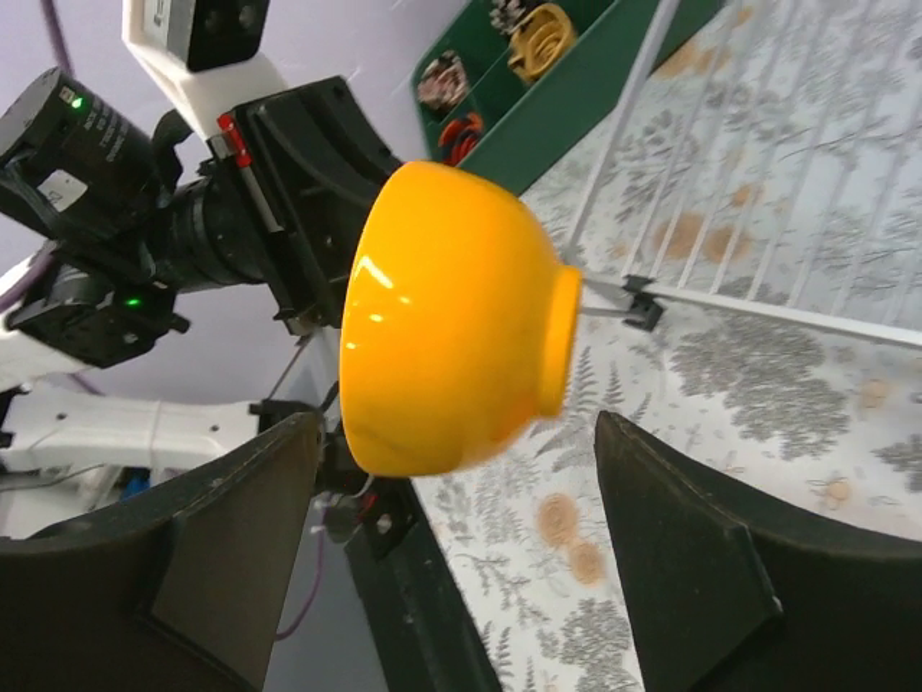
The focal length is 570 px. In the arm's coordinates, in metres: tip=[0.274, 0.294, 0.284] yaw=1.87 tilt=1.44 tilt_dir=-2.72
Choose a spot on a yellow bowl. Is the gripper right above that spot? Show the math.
Yellow bowl: pixel (458, 320)
Where the gripper would land: (803, 553)
Gap right in the image ≈ 0.008 m (as if seen from straight overhead; perspective puts the point's pixel left of the landing spot)
Gap up in the image ≈ 0.026 m
Image right, in the arm's axes = (cos(yaw), sin(yaw)) = (cos(1.87), sin(1.87)) = (-0.295, 0.956)
Image up, in the arm's axes = (-sin(yaw), cos(yaw)) = (-0.956, -0.295)
Move = gap right × image right + gap up × image up = 0.008 × (-0.295, 0.956) + 0.026 × (-0.956, -0.295) = (-0.027, 0.000) m
New position = tip + move = (0.274, 0.294) + (-0.027, 0.000) = (0.247, 0.294) m
Distance to move = √((-0.027)² + 0.000²) = 0.027 m
Lined up (within 0.02 m)? 0.027 ≥ 0.02, so no
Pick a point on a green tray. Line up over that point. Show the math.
Green tray: pixel (533, 126)
Where the gripper would land: (803, 553)
Gap right in the image ≈ -0.104 m
Gap up in the image ≈ 0.384 m
Image right, in the arm's axes = (cos(yaw), sin(yaw)) = (cos(1.87), sin(1.87)) = (-0.295, 0.956)
Image up, in the arm's axes = (-sin(yaw), cos(yaw)) = (-0.956, -0.295)
Move = gap right × image right + gap up × image up = -0.104 × (-0.295, 0.956) + 0.384 × (-0.956, -0.295) = (-0.336, -0.213) m
New position = tip + move = (0.274, 0.294) + (-0.336, -0.213) = (-0.062, 0.081) m
Distance to move = √((-0.336)² + (-0.213)²) = 0.398 m
Already lined up (within 0.02 m)? 0.398 ≥ 0.02, so no
